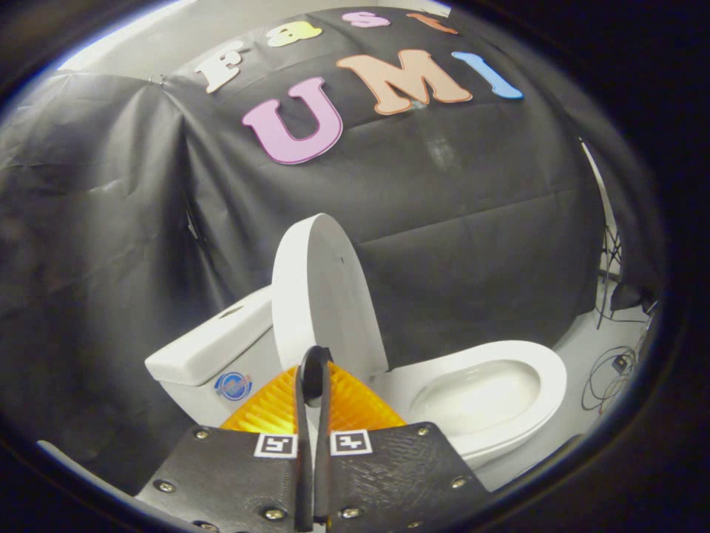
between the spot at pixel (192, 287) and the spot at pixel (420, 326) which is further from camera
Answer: I think the spot at pixel (420, 326).
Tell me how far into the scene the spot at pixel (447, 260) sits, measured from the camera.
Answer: That's 68.0 centimetres.
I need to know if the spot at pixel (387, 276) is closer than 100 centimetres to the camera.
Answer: yes
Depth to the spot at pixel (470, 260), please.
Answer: 66.4 centimetres, roughly.
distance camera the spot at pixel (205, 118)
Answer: 61.7 centimetres from the camera.
